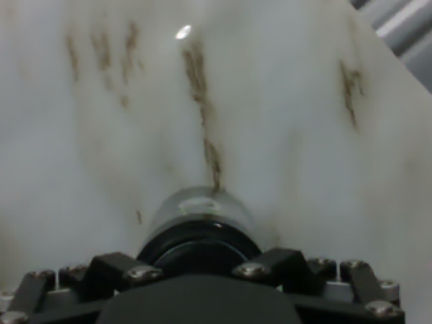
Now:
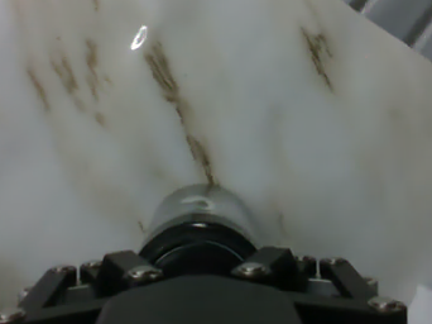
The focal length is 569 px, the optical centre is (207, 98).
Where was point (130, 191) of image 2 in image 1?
[137, 179]
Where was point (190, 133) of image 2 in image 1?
[207, 136]
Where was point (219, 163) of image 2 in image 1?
[229, 172]
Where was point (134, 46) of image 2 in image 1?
[179, 35]
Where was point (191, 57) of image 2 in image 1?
[227, 63]
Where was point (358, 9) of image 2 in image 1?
[398, 55]
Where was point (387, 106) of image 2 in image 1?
[404, 156]
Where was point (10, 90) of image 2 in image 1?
[45, 52]
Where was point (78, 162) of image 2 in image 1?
[93, 138]
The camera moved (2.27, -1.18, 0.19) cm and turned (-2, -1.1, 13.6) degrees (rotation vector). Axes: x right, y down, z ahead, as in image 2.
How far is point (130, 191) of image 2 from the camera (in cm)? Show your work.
Same point in image 1: (137, 179)
Lens distortion: small
With the camera's turn undone = (137, 179) rotated by (2, 1.1, -13.6) degrees = (167, 172)
Parallax in x = 167 - 130 = 37 px
Pixels from centre = 167 - 207 = -40 px
Depth = (focal length × move right - pixels from centre × move ahead) / parallax = (569 × 2.27 - (-40) × 0.19) / 37 = (1291.63 - (-7.6)) / 37 = 1299.23 / 37 = 35.1 cm
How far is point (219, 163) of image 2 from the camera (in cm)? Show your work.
Same point in image 1: (229, 172)
Lens distortion: small
With the camera's turn undone = (229, 172) rotated by (2, 1.1, -13.6) degrees = (254, 144)
Parallax in x = 254 - 219 = 35 px
Pixels from centre = 254 - 207 = 47 px
Depth = (focal length × move right - pixels from centre × move ahead) / parallax = (569 × 2.27 - 47 × 0.19) / 35 = (1291.63 - 8.93) / 35 = 1282.7 / 35 = 36.6 cm
